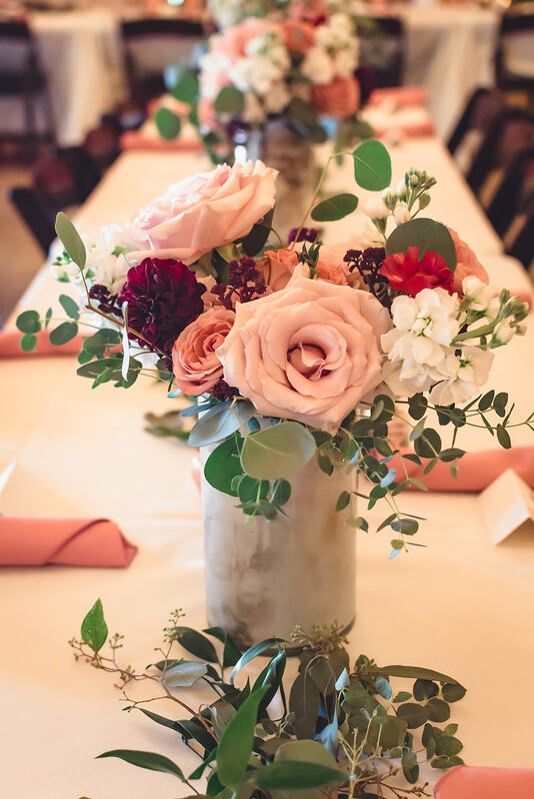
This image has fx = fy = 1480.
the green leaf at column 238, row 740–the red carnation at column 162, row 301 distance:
31.4 centimetres
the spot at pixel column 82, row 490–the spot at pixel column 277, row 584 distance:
35.8 centimetres
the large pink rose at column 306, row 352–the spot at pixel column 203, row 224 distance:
13.0 centimetres
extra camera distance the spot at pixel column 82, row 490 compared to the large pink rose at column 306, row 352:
44.3 centimetres
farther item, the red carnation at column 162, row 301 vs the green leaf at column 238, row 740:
The red carnation
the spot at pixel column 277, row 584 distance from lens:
111.7 centimetres
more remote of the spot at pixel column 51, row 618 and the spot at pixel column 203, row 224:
The spot at pixel column 51, row 618
